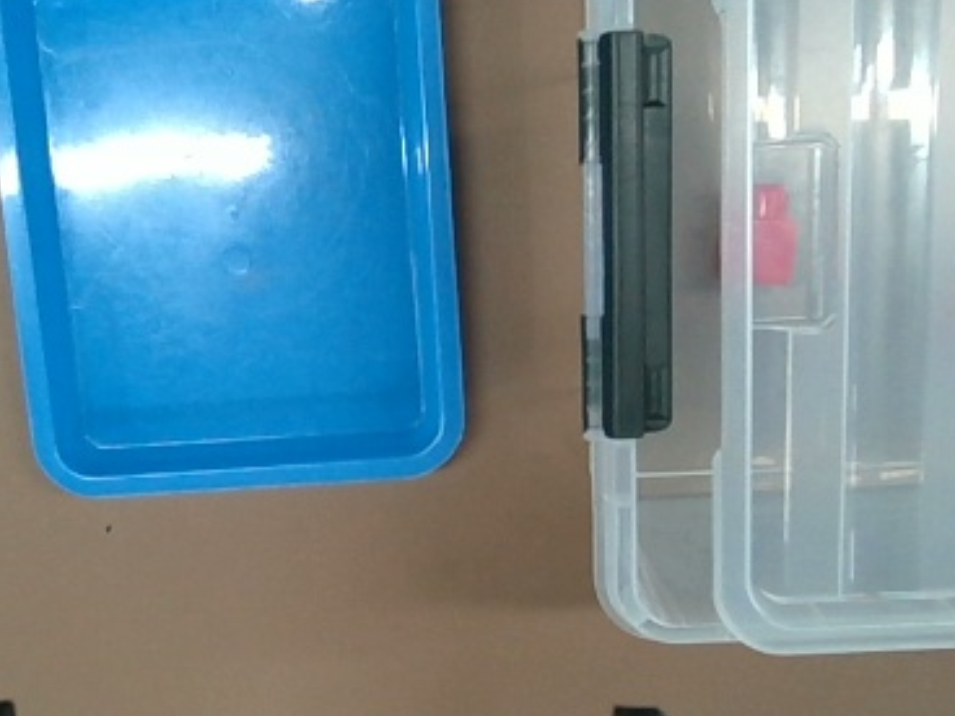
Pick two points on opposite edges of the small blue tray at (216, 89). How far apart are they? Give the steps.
Physical size: about 26.2 cm
Edges: (5, 220), (448, 184)
Apparent size = sqrt((448 - 5)^2 + (220 - 184)^2) = 444 px
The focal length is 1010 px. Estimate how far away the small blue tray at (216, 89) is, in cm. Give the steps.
Depth = focal length * physical size / apparent size = 1010 * 26.2 / 444 = 59.6 cm
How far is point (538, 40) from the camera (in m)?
0.594
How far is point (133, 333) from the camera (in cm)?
62.8
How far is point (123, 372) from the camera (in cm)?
63.2
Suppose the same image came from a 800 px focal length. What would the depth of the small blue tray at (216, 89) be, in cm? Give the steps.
Depth = focal length * physical size / apparent size = 800 * 26.2 / 444 = 47.2 cm
